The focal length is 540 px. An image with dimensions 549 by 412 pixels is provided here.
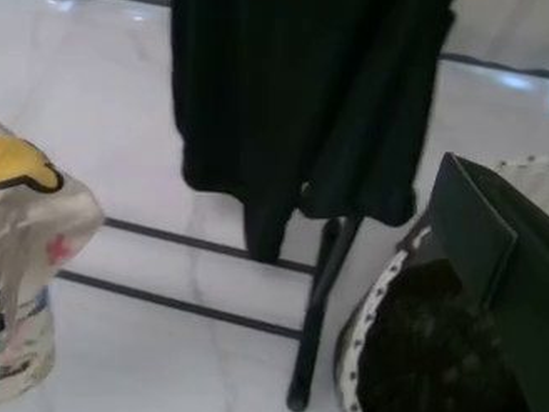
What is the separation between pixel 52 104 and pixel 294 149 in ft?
3.440

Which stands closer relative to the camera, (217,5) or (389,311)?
(217,5)

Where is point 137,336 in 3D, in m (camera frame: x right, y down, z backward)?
(-0.273, 0.259, -1.050)

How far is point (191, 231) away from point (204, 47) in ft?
2.086

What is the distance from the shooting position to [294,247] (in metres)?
1.182

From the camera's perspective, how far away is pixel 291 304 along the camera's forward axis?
1.121 meters

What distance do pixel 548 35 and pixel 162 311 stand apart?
1108 mm

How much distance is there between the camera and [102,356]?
1.023 metres

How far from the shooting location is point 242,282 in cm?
113.2

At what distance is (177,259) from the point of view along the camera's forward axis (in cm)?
114.2

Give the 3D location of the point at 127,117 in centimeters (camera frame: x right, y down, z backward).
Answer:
(-37.2, -22.3, -131.8)

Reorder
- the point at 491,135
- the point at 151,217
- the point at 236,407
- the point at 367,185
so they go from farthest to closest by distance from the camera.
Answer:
the point at 491,135
the point at 151,217
the point at 236,407
the point at 367,185

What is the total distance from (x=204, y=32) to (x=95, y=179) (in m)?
0.732

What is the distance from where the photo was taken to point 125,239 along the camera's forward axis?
3.774ft

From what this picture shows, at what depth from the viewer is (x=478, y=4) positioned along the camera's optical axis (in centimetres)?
133.0

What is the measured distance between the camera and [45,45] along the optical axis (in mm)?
1413

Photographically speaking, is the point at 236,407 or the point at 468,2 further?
the point at 468,2

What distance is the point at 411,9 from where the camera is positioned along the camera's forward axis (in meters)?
0.315

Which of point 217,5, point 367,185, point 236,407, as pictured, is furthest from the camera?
point 236,407

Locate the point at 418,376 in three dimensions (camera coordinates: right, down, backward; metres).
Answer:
(0.257, 0.312, -1.047)

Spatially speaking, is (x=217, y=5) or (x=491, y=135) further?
(x=491, y=135)

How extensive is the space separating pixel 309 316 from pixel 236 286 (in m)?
0.160

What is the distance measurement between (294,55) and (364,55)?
0.084 m
